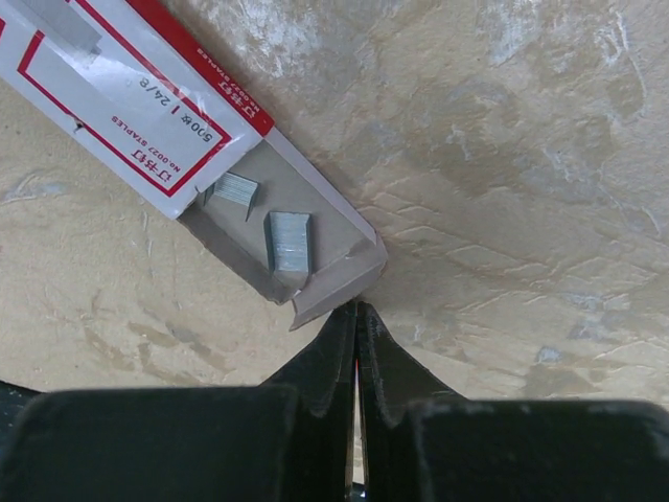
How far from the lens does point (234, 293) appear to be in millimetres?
158

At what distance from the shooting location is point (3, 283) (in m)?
0.173

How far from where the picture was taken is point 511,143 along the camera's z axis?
4.42 inches

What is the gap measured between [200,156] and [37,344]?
0.134 m

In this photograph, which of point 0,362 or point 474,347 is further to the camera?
point 0,362

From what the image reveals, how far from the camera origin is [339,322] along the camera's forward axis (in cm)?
12.2

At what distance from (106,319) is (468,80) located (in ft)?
0.503

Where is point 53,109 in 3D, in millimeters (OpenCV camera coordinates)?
(-67, -34, 112)

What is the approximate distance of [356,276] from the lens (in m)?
0.135

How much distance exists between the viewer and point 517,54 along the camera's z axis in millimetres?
100

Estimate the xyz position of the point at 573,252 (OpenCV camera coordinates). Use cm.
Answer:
(7.0, 0.0, 12.8)

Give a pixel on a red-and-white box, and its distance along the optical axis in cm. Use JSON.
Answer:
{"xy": [118, 94], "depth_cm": 10.7}

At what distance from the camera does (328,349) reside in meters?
0.101

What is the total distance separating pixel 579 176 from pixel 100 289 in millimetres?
160

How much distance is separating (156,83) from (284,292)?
0.071 metres

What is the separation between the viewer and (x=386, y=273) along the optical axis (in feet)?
0.467

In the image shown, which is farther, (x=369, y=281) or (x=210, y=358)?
(x=210, y=358)

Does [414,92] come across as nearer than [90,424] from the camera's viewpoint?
No
